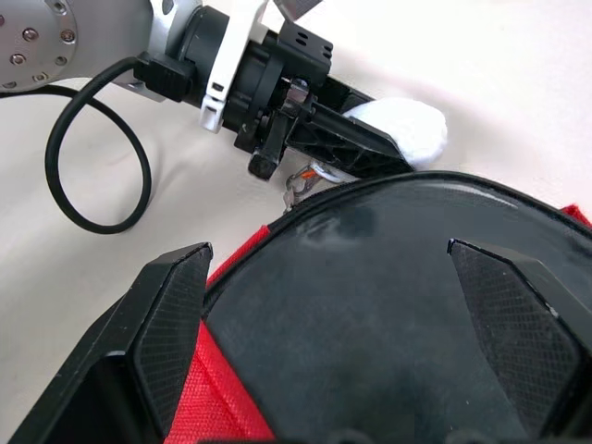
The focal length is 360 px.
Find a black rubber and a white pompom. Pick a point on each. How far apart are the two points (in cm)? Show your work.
Black rubber: pixel (80, 97), depth: about 16.5 cm
White pompom: pixel (416, 125), depth: about 19.8 cm
Gap in the image plane: about 16.6 cm
Depth gap = 19.8 - 16.5 = 3.3 cm
Distance = sqrt(gap in the image plane^2 + depth gap^2) = sqrt(16.6^2 + 3.3^2) = 16.9 cm
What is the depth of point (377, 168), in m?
0.196
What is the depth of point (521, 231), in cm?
18.0
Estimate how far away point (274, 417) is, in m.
0.143
